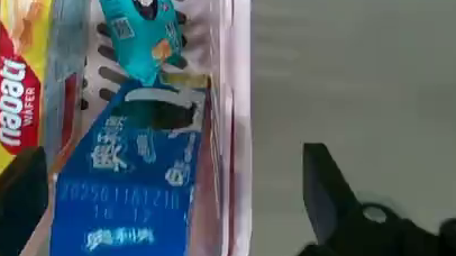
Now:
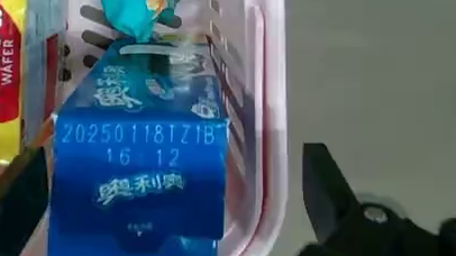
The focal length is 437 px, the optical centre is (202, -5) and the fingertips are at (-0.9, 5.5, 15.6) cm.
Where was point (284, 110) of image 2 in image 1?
[248, 174]
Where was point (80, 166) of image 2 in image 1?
[73, 218]
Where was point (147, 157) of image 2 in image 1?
[126, 215]
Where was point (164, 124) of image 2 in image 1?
[140, 188]
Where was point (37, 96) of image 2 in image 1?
[54, 130]
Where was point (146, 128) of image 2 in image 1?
[126, 192]
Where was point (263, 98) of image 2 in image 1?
[231, 162]
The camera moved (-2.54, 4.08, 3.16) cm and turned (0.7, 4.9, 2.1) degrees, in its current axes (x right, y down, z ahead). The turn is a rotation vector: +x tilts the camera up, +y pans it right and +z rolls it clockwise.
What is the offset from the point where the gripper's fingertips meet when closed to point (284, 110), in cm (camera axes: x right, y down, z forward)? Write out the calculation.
Same point in image 1: (248, 174)
Lens distortion: small
Without the rotation = (248, 174) rotated by (-0.7, -4.9, -2.1) degrees = (217, 178)
Parallax in y = 178 - 110 = 68 px
Pixels from centre = 178 - (-5) = 183 px
Depth = (focal length · move down - pixels from centre · move ahead) / parallax = (437 · 4.08 - 183 · 3.16) / 68 = (1782.96 - 578.28) / 68 = 1204.68 / 68 = 17.7 cm
Right of the camera = (x - centre x) · depth / focal length = (284 - 202) · 17.7 / 437 = 3.3 cm
Down from the camera = (y - centre y) · depth / focal length = (110 - (-5)) · 17.7 / 437 = 4.7 cm
From the fingertips = (right, down, depth) - fingertips = (3.3, 4.7, 17.7) - (-0.9, 5.5, 15.6) = (4.2, -0.8, 2.1) cm
Between the fingers? no
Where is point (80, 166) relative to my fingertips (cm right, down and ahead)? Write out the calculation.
Same point in image 1: (73, 218)
Lens distortion: small
Without the rotation = (73, 218) rotated by (-0.7, -4.9, -2.1) degrees = (39, 237)
Parallax in y = 237 - 166 = 71 px
Pixels from centre = 237 - (-5) = 242 px
Depth = (focal length · move down - pixels from centre · move ahead) / parallax = (437 · 4.08 - 242 · 3.16) / 71 = (1782.96 - 764.72) / 71 = 1018.24 / 71 = 14.3 cm
Right of the camera = (x - centre x) · depth / focal length = (80 - 202) · 14.3 / 437 = -4.0 cm
Down from the camera = (y - centre y) · depth / focal length = (166 - (-5)) · 14.3 / 437 = 5.6 cm
From the fingertips = (right, down, depth) - fingertips = (-4.0, 5.6, 14.3) - (-0.9, 5.5, 15.6) = (-3.1, 0.1, -1.3) cm
Between the fingers? maybe
